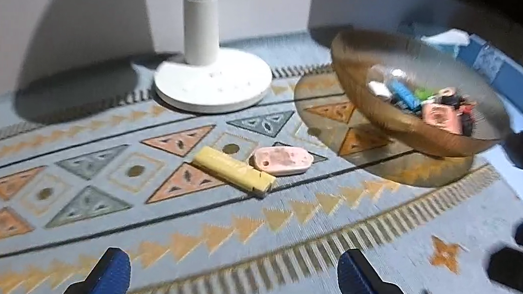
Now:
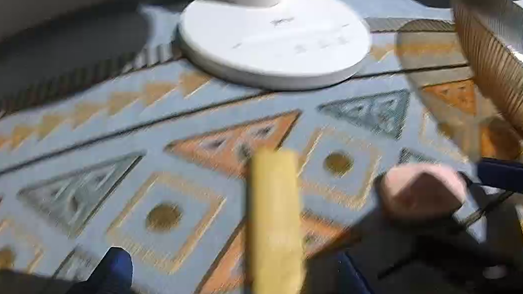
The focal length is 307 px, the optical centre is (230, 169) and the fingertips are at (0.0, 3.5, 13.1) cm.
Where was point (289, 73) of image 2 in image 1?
[211, 103]
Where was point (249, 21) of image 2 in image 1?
[193, 75]
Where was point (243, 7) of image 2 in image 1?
[191, 67]
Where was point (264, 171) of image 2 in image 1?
[189, 151]
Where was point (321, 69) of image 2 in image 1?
[231, 101]
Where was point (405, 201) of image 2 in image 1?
[263, 163]
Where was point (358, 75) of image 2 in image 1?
[259, 104]
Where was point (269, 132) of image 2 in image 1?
[196, 134]
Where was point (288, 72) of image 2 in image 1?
[211, 103]
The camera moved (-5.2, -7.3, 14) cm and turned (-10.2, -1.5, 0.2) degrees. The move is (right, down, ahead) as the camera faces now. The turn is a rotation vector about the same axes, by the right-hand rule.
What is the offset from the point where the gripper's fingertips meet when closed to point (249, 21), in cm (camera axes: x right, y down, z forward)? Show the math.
Same point in image 1: (193, 75)
Lens distortion: too large to triangulate
Estimated depth ≈ 22.1 cm
Right of the camera ≈ 1.5 cm
Down from the camera ≈ -11.7 cm
Offset = (right, down, depth) − fingertips = (1.5, -11.7, 22.1) − (0.0, 3.5, 13.1) = (1.5, -15.2, 9.0) cm
Between the fingers? no
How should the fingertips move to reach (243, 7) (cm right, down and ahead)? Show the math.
Same point in image 1: (191, 67)
Lens distortion: too large to triangulate
Estimated depth ≈ 23.3 cm
Right of the camera ≈ 1.1 cm
Down from the camera ≈ -13.7 cm
Offset = (right, down, depth) − fingertips = (1.1, -13.7, 23.3) − (0.0, 3.5, 13.1) = (1.1, -17.2, 10.2) cm
Between the fingers? no
